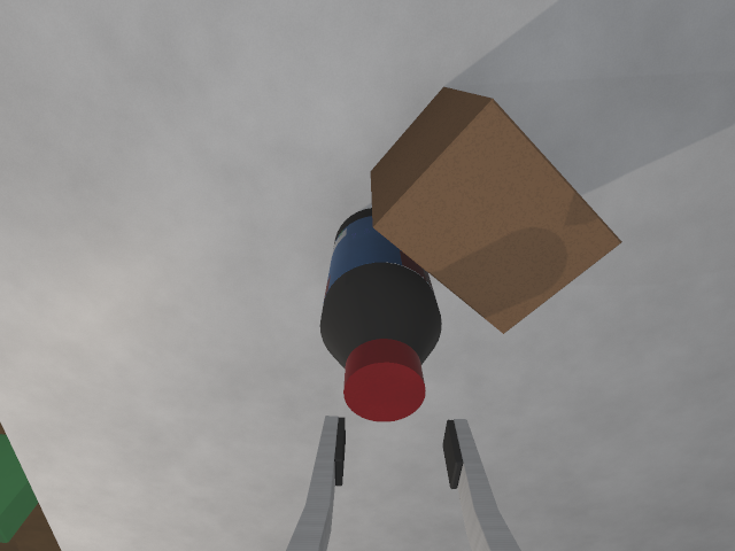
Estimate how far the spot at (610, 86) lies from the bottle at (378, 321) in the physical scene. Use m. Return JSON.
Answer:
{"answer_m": 0.184}
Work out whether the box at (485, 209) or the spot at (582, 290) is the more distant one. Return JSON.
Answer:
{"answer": "spot at (582, 290)"}
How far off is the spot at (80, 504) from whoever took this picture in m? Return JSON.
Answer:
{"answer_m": 0.387}
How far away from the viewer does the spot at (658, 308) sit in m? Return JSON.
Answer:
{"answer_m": 0.274}
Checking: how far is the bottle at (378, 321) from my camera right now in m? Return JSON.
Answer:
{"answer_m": 0.148}
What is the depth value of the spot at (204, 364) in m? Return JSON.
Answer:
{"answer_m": 0.298}
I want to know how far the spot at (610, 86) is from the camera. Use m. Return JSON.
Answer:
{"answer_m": 0.204}
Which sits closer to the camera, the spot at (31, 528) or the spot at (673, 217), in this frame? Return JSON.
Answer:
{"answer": "spot at (673, 217)"}
